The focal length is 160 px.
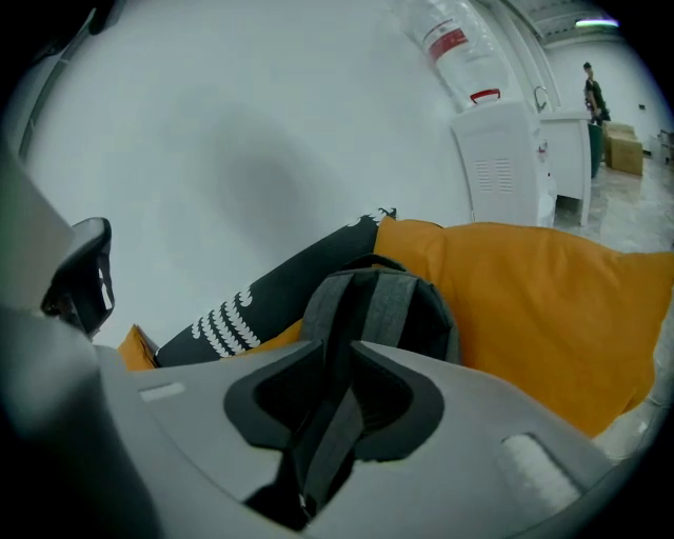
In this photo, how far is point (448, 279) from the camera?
0.672 feet

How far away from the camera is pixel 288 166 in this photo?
1.263ft

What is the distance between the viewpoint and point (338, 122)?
362mm

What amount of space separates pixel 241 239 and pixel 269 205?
0.130m

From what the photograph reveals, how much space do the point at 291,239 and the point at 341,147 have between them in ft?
1.007

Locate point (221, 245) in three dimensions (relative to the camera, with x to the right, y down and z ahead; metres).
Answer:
(-0.347, -0.064, 0.421)

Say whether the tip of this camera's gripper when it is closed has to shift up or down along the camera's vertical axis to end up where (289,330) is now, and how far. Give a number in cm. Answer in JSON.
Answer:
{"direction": "down", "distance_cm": 12.1}

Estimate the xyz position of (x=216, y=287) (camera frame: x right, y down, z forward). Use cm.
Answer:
(-40.5, 7.2, 46.3)

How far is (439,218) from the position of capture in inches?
21.50

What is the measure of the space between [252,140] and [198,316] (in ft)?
2.052

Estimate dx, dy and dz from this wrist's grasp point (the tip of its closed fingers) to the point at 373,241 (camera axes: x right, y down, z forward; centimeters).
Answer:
(10.8, -12.2, 32.0)

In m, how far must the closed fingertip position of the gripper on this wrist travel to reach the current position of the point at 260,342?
0.448

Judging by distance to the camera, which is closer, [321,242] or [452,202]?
[321,242]

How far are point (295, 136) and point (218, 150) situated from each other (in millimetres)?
218

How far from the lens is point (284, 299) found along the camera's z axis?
0.446 metres

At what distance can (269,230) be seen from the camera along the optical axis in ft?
1.438

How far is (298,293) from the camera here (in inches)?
17.67

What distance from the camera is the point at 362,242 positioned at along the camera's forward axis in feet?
1.421

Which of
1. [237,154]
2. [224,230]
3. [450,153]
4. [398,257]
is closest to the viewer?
[398,257]

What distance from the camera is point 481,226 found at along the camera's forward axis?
7.18 inches

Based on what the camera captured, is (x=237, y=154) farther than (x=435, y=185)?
No

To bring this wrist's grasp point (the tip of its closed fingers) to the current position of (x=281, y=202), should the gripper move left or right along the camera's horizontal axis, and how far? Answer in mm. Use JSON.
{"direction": "left", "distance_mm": 147}

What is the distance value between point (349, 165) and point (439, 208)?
0.384 m

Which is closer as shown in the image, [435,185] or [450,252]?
[450,252]

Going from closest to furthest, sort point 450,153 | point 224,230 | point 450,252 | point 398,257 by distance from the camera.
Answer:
point 450,252 < point 398,257 < point 224,230 < point 450,153

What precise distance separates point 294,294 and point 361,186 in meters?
0.377

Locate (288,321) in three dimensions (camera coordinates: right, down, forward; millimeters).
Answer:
(-144, 164, 450)
